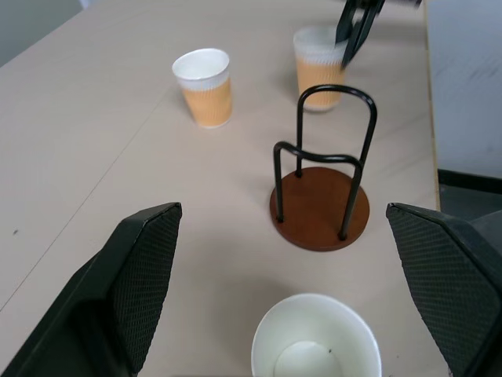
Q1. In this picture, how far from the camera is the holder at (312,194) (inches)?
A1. 13.4 inches

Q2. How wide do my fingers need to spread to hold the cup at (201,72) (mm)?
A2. 65 millimeters

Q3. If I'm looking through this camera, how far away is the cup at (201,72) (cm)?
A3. 40.4 centimeters

